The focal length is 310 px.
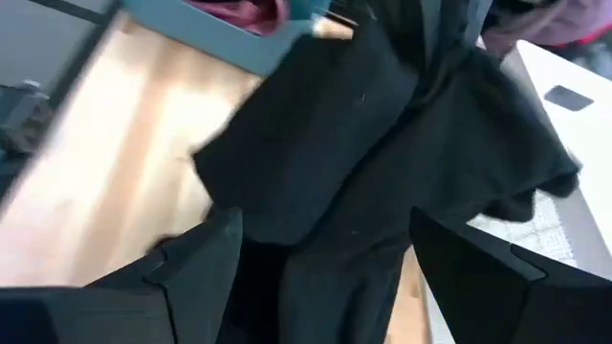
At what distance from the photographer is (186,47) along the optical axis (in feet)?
1.452

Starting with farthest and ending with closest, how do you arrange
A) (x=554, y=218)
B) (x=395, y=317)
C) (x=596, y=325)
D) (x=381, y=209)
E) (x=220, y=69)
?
1. (x=220, y=69)
2. (x=395, y=317)
3. (x=554, y=218)
4. (x=381, y=209)
5. (x=596, y=325)

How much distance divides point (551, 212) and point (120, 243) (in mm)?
395

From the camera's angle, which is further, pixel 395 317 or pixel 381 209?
pixel 395 317

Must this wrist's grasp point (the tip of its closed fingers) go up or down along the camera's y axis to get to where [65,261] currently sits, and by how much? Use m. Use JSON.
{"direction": "down", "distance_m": 0.062}

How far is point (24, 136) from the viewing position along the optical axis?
0.919 ft

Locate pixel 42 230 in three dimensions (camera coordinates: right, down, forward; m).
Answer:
(-0.241, 0.053, 0.282)

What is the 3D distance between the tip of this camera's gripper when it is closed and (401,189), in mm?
104

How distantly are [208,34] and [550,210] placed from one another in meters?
0.432

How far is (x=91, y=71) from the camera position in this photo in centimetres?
37.1

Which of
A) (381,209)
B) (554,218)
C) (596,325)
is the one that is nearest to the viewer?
(596,325)

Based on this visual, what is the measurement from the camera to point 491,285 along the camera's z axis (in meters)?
0.068

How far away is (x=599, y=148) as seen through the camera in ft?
1.513

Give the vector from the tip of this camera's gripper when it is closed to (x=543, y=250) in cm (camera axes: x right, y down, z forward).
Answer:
(19.6, 4.9, 15.6)

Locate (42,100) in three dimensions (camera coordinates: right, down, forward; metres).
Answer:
(-0.250, -0.068, 0.293)

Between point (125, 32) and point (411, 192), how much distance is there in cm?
42.9

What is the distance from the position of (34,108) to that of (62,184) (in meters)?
0.075

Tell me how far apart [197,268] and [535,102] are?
0.344m

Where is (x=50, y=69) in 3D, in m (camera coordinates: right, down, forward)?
(-0.292, -0.119, 0.353)

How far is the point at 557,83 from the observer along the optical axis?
0.386 meters

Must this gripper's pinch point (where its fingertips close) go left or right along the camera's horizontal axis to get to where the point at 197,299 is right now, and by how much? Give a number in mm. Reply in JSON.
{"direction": "left", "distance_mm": 35}

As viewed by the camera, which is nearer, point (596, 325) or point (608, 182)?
point (596, 325)

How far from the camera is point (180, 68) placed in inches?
16.63

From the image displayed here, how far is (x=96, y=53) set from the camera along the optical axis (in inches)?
15.13

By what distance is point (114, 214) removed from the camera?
310mm

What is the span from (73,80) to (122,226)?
18.9 centimetres

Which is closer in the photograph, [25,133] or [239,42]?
[25,133]
